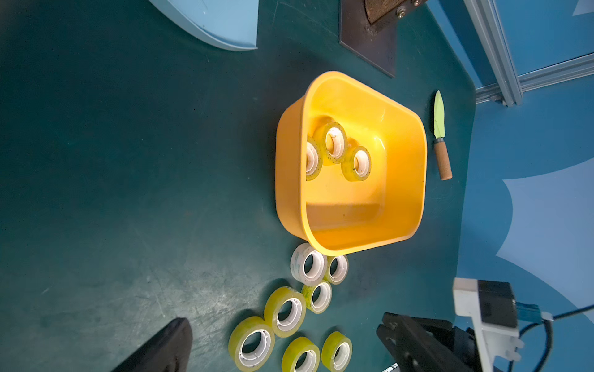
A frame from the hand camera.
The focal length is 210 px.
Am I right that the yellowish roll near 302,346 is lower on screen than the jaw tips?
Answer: yes
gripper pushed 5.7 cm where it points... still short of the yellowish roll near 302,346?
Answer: yes
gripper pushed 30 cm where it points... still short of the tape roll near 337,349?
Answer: no
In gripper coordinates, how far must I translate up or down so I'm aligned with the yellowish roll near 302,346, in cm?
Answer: 18.0 cm down
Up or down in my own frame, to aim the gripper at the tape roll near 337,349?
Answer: down
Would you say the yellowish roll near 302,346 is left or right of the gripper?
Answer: right
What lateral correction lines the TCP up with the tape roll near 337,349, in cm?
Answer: 6.5 cm to the right
